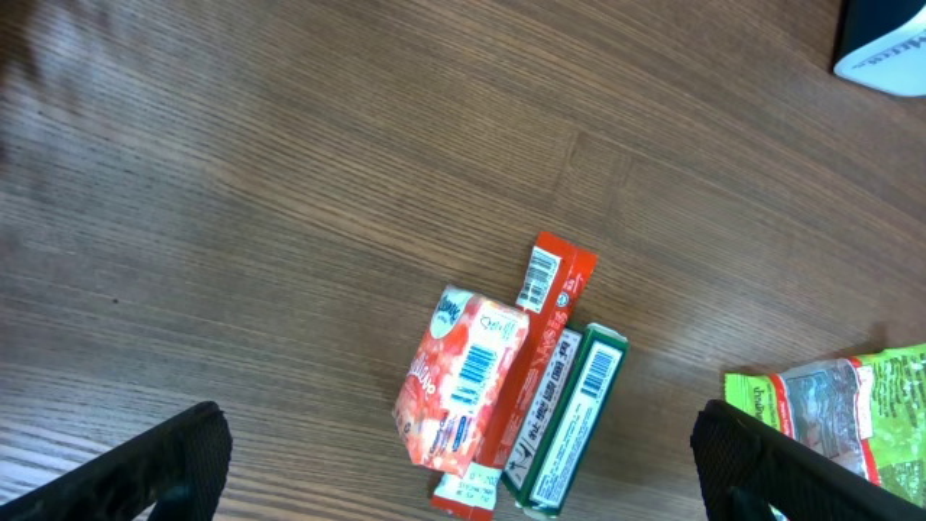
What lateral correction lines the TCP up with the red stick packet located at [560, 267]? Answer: Probably 5.2 cm to the right.
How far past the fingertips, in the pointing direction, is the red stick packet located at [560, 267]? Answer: Close to 15.3 cm.
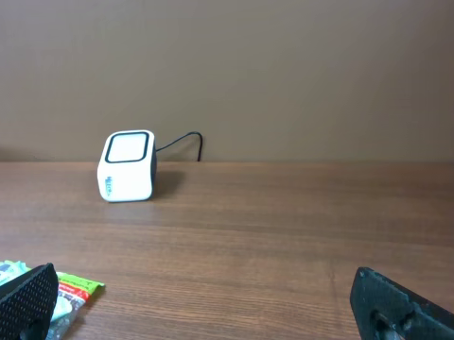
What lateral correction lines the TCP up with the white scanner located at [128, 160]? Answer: Probably 13.0 cm to the left.
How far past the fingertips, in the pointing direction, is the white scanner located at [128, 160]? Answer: Close to 40.0 cm.
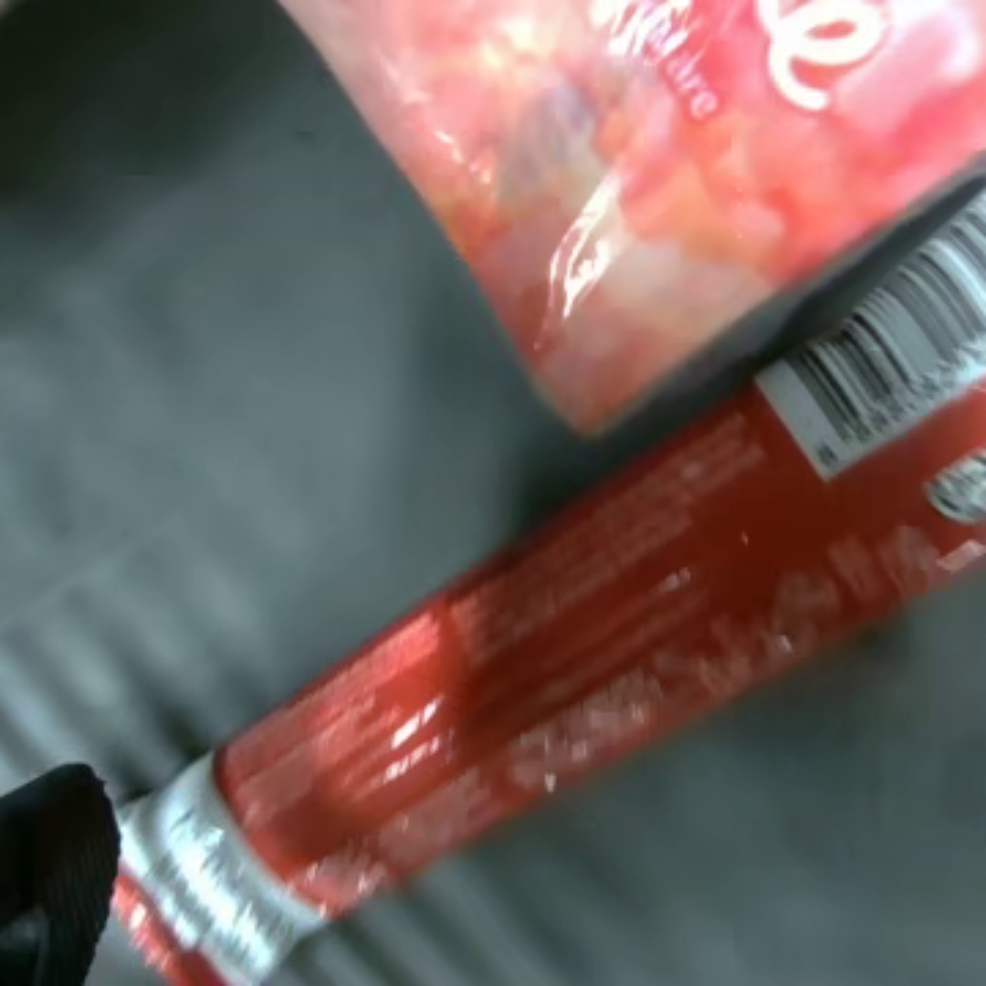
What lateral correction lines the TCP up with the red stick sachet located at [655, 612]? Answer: Probably 1.2 cm to the right.
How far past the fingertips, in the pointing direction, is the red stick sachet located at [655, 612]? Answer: Close to 1.6 cm.
